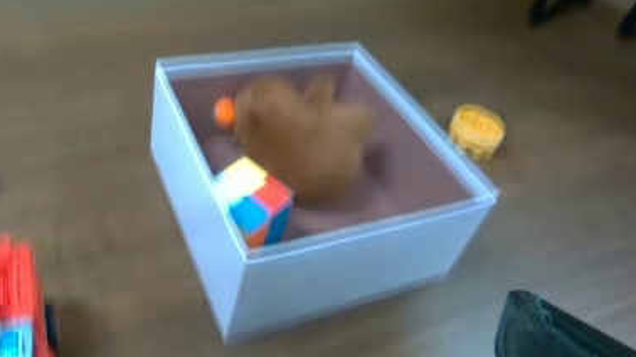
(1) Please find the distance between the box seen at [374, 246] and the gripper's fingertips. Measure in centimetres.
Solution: Roughly 26cm.
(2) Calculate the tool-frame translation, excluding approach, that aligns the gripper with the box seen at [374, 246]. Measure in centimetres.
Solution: Move the gripper 8cm right and 14cm down.
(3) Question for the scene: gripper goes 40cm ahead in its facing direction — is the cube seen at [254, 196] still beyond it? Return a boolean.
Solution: false
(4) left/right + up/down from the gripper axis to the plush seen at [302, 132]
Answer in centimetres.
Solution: It's 5cm right and 12cm down.
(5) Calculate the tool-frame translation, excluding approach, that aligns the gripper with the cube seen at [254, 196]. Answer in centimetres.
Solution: Go 1cm right and 15cm down.
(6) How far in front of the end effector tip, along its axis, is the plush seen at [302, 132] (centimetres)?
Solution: The plush seen at [302, 132]: 31cm.
